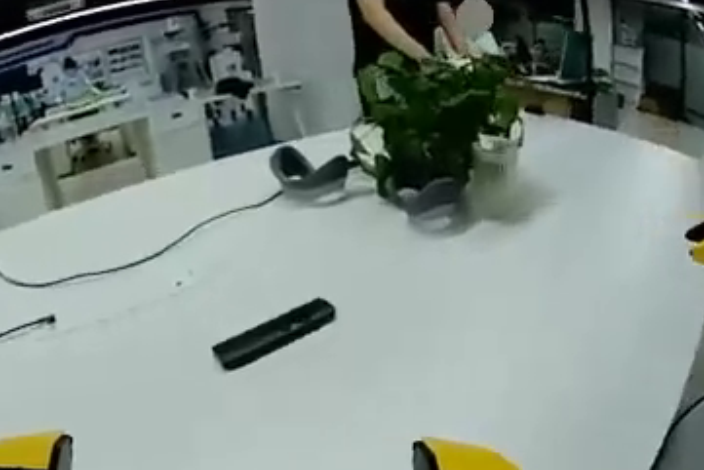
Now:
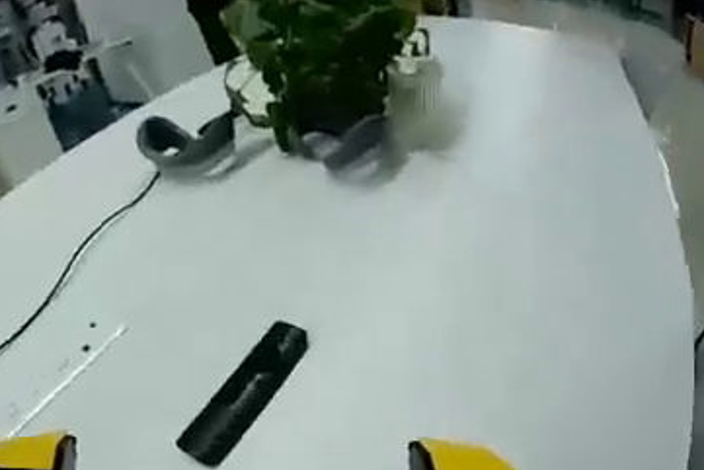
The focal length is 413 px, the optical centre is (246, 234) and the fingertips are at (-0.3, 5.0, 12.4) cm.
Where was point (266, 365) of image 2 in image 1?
[297, 322]
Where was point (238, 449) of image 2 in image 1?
[253, 366]
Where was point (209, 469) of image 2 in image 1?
[227, 372]
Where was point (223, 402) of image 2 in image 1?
[256, 334]
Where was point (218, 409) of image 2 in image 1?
[251, 338]
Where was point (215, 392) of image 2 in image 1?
[253, 327]
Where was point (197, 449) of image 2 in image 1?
[225, 357]
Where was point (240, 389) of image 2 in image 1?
[272, 330]
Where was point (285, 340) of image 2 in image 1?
[319, 311]
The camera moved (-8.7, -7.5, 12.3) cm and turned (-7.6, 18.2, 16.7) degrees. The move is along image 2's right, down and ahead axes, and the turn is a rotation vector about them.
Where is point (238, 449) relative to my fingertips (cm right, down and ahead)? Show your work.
In image 1: (253, 366)
Lens distortion: too large to triangulate
Depth ≈ 29.7 cm
Right of the camera ≈ -0.6 cm
Down from the camera ≈ 17.1 cm
Offset = (right, down, depth) − fingertips = (-0.6, 17.1, 29.7) − (-0.3, 5.0, 12.4) = (-0.3, 12.1, 17.3) cm
If I closed now, would that point be between the fingertips? no
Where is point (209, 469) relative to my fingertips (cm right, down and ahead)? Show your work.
In image 1: (227, 372)
Lens distortion: too large to triangulate
Depth ≈ 28.8 cm
Right of the camera ≈ -2.9 cm
Down from the camera ≈ 18.5 cm
Offset = (right, down, depth) − fingertips = (-2.9, 18.5, 28.8) − (-0.3, 5.0, 12.4) = (-2.6, 13.5, 16.4) cm
If I closed now, would that point be between the fingertips? no
